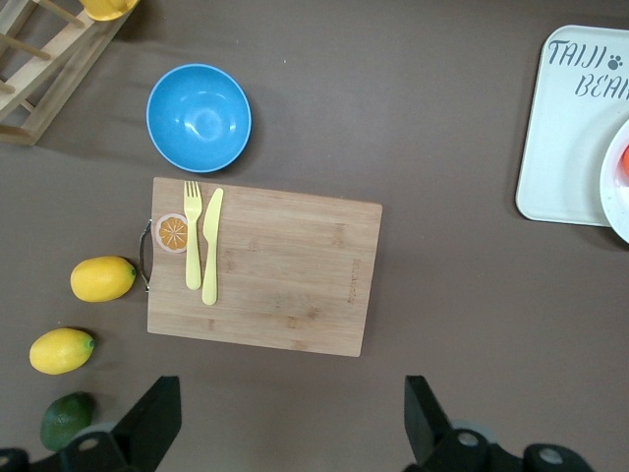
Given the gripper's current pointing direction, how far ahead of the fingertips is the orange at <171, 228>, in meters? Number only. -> 0.393
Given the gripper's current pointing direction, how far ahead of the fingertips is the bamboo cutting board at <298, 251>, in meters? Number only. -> 0.402
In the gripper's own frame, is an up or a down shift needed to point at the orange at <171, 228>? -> up
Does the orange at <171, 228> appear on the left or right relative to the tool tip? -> left
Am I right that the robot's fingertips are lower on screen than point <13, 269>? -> yes
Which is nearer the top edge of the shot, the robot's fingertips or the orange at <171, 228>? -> the orange at <171, 228>
